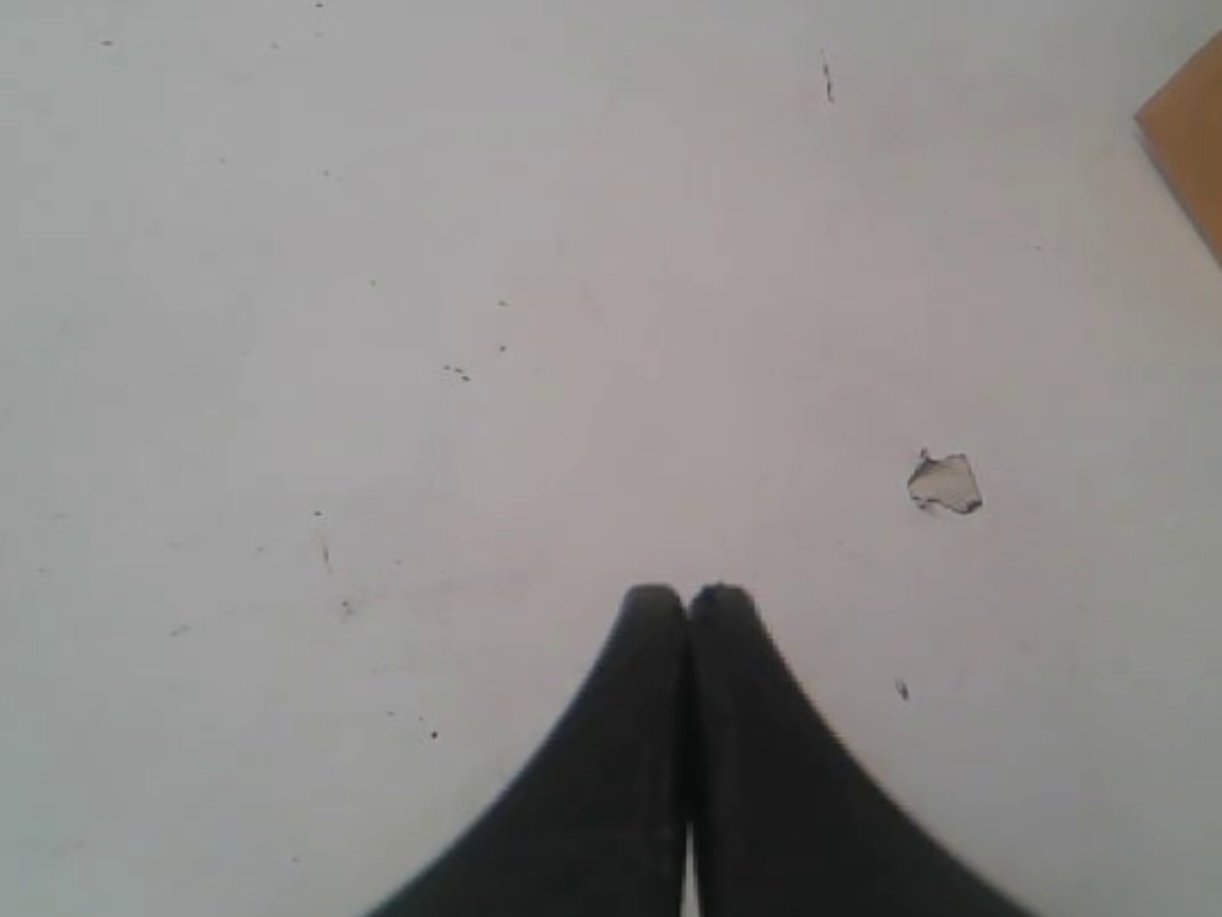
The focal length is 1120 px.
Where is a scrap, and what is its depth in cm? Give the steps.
Location: (942, 480)
Opposite edges: (909, 478), (976, 486)
Apparent size = √((976 − 909)² + (486 − 478)²) = 67 px
Real size ≈ 1.9 cm
Distance = focal length × real size ÷ apparent size = 1120 × 1.9 ÷ 67 = 31.8 cm
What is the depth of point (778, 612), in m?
0.28
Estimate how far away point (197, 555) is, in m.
0.27
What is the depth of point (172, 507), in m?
0.28
